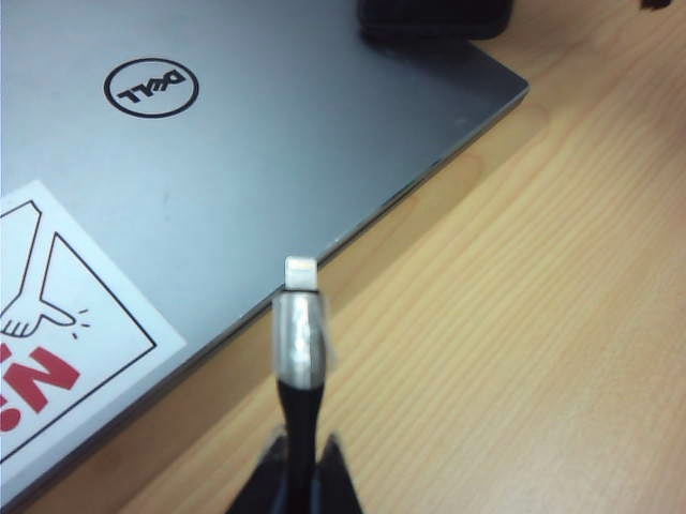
Is the white red-lettered sticker at pixel (x=55, y=331) still farther away than 2in along the line the tool tip is pointing? Yes or no? yes
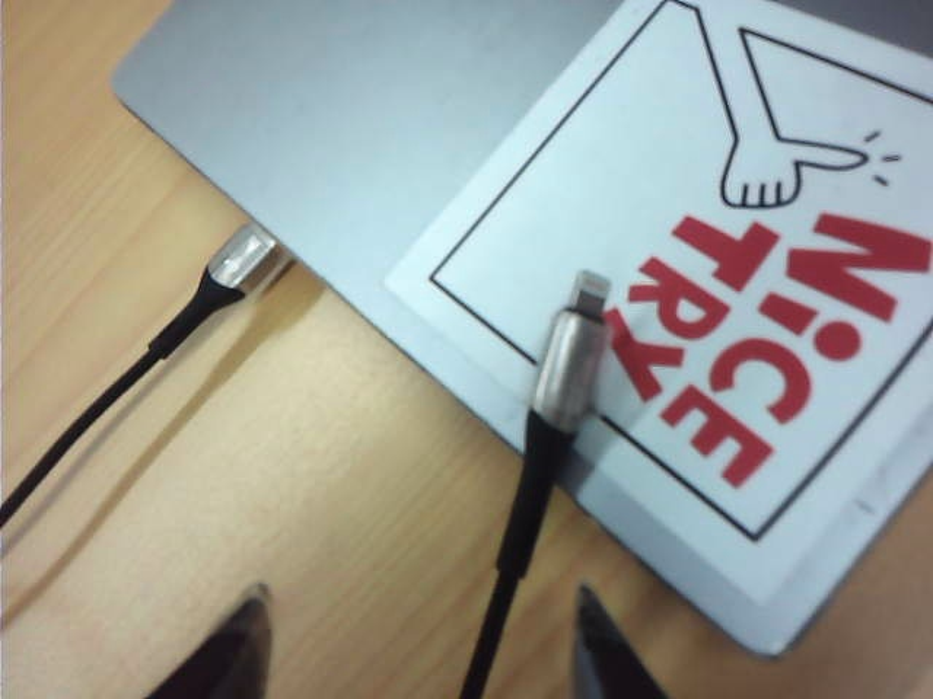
Is the laptop at pixel (x=365, y=131) still farther away than 7.5in along the line the tool tip is pointing? Yes or no? no
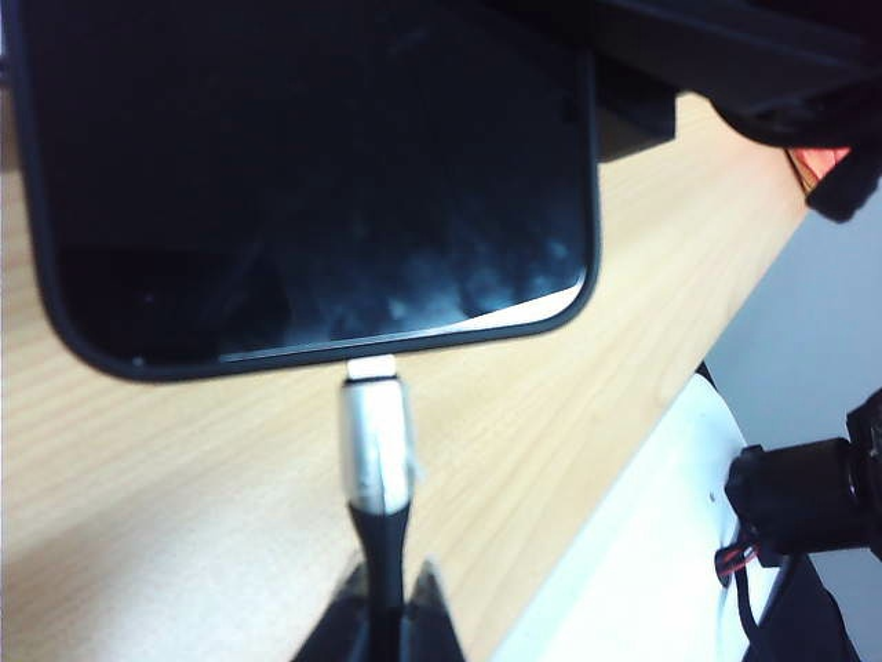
Is the phone at pixel (x=316, y=179) still farther away than 0.99in along the line the tool tip is pointing? Yes or no? no
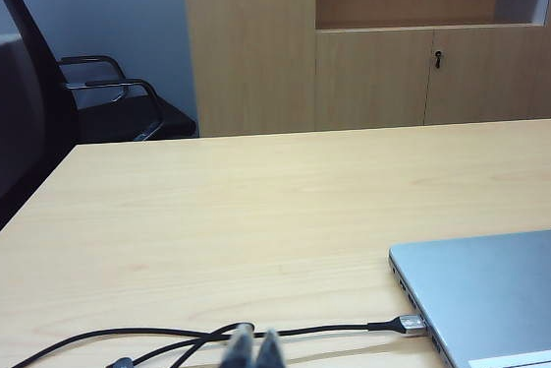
Is the plug at pixel (x=413, y=325) still farther away than 10in along the line the tool tip is pointing? Yes or no? no
